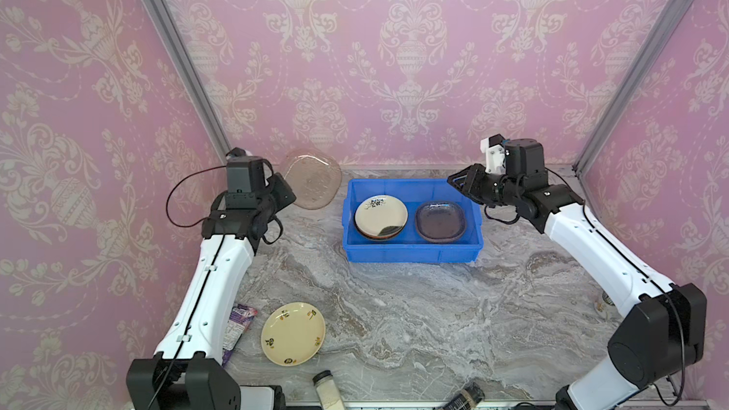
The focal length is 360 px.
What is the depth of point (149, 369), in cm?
40.0
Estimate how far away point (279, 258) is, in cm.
101.7
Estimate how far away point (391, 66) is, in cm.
98.4
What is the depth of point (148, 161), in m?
0.851
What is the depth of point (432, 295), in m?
0.945
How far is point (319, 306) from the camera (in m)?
0.926
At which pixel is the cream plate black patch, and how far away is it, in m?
(380, 216), 1.064 m
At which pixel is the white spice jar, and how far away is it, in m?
(334, 408), 0.748 m
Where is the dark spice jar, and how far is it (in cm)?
(472, 395), 76.4 cm
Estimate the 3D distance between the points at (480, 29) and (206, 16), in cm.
67.9
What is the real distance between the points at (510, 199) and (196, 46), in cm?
88.0
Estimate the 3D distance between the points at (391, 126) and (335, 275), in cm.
49.2
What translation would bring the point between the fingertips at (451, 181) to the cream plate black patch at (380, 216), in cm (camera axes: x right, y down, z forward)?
-16.7, 9.0, 23.1
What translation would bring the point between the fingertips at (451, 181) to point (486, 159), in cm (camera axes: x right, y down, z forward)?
6.0, -4.1, -7.6
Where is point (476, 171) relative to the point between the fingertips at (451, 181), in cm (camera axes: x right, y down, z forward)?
3.1, -1.2, -10.7
